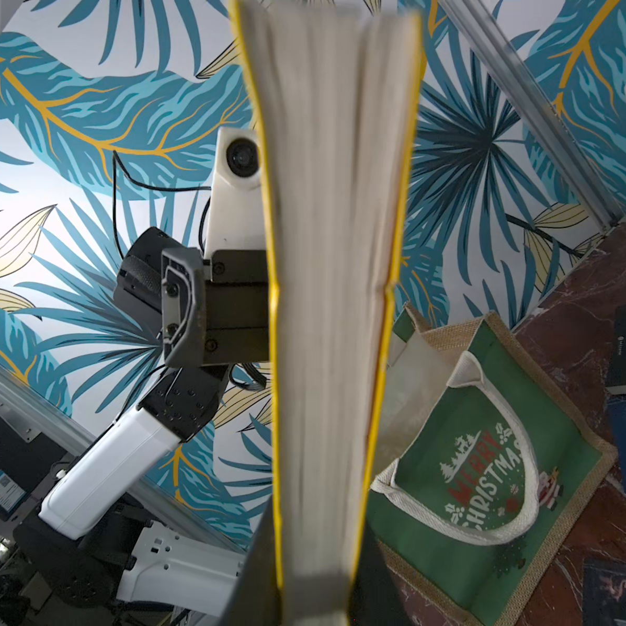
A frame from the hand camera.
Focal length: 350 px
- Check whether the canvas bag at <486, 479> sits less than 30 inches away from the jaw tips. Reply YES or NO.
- YES
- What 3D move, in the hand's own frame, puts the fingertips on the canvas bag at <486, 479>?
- right by 7.1 inches / down by 8.9 inches / forward by 7.7 inches
